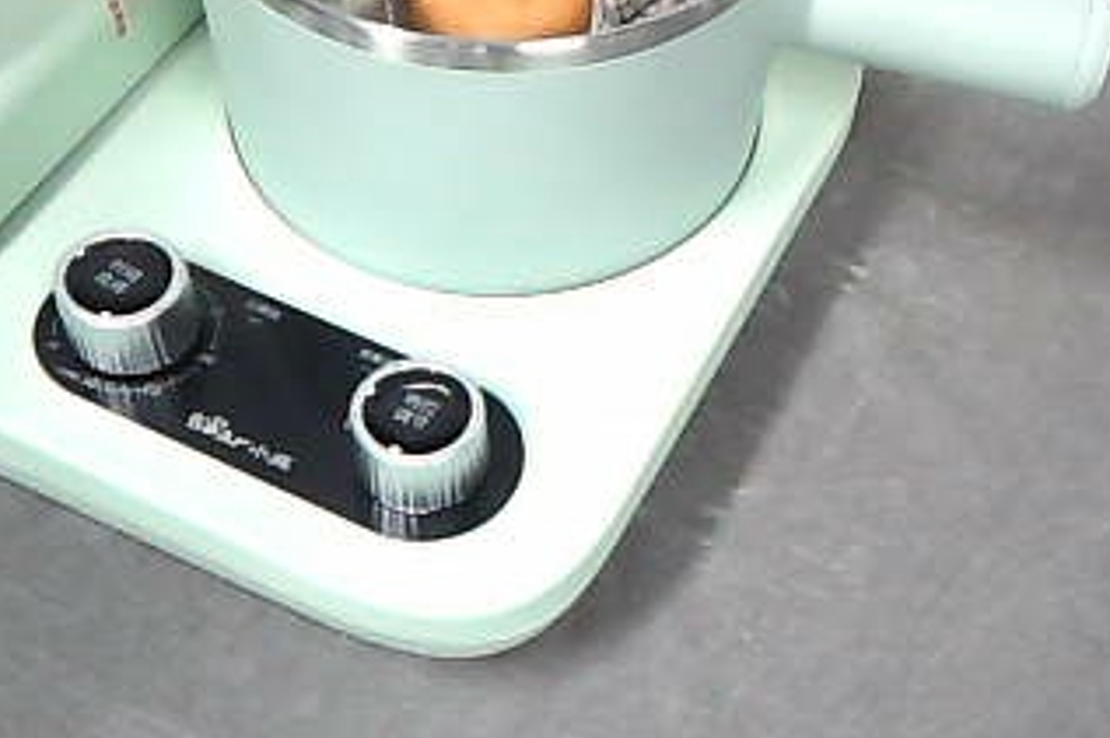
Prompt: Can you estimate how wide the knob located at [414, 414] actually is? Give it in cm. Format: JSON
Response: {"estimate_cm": 3.2}

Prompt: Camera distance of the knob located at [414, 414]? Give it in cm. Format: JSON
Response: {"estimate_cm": 38.0}

